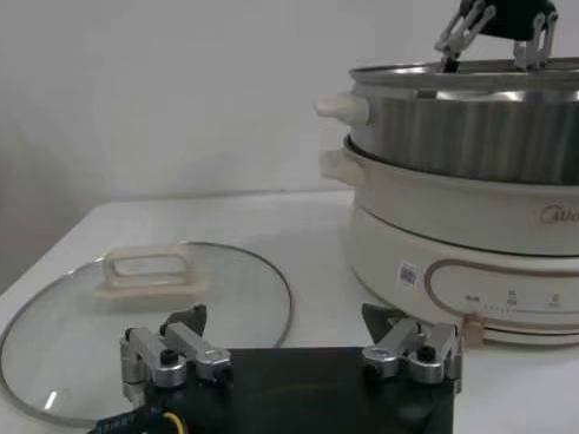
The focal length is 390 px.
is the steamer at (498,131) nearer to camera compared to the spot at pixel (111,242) yes
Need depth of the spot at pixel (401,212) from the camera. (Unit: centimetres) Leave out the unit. 34.4
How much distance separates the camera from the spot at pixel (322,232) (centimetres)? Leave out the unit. 57.1
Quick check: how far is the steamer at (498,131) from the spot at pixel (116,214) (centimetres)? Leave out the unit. 58.7
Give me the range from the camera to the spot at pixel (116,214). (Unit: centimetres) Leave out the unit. 65.6
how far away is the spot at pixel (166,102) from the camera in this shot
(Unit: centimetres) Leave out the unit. 66.0
